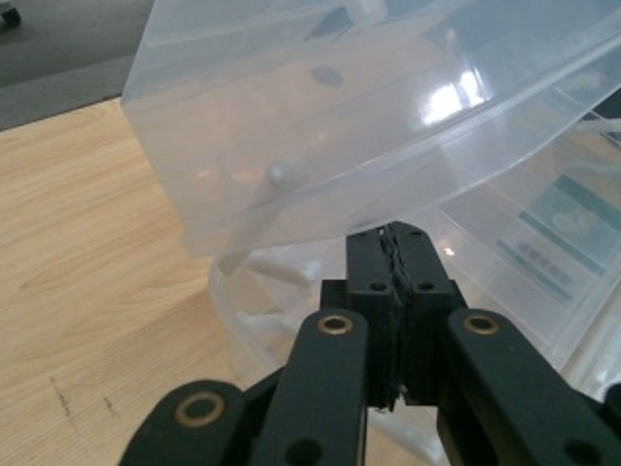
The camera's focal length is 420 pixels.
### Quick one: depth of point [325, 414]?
Roughly 5.3 cm.

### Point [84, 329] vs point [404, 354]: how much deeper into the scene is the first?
Point [84, 329] sits 22.6 cm further back.

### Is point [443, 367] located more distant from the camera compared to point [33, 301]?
No.

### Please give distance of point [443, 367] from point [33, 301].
About 32.9 cm.

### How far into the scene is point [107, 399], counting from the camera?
About 28.0 cm from the camera.

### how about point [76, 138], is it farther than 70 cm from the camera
No.

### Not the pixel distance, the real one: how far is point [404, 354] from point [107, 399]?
About 26.1 cm, straight-line.

